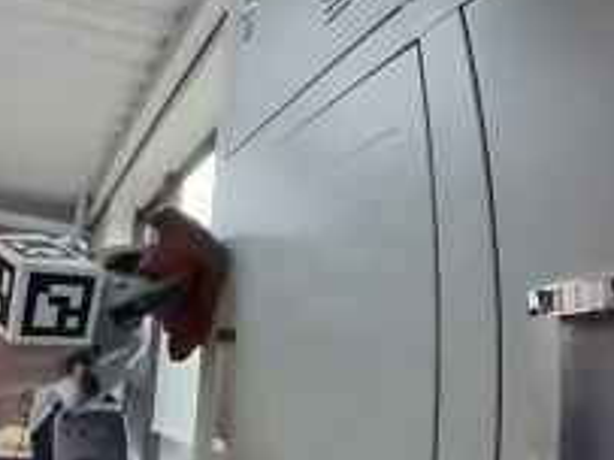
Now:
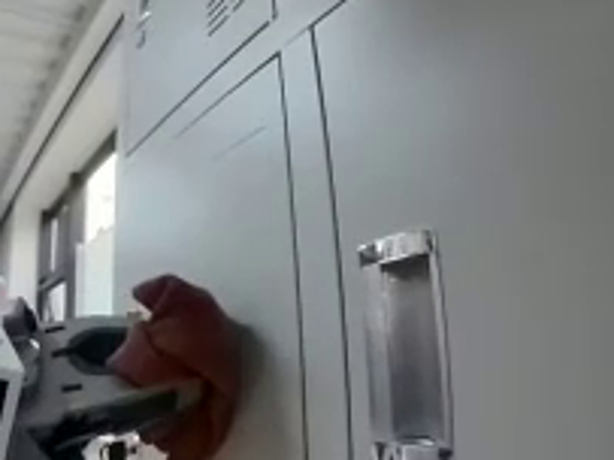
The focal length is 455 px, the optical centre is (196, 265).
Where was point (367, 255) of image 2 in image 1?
[542, 303]
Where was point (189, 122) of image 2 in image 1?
[302, 121]
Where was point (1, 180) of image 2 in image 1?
[99, 177]
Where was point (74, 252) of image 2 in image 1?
hidden
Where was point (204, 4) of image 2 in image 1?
out of view
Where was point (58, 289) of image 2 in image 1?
hidden
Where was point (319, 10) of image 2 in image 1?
out of view
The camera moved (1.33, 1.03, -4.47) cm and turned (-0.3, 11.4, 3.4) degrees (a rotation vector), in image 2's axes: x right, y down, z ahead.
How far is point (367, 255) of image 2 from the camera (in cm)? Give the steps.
Match in image 1: (542, 303)
Lens distortion: too large to triangulate
Estimated depth ~ 21.7 cm
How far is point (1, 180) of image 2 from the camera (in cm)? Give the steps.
Match in image 1: (99, 177)
Lens distortion: too large to triangulate
Estimated depth ~ 373.6 cm
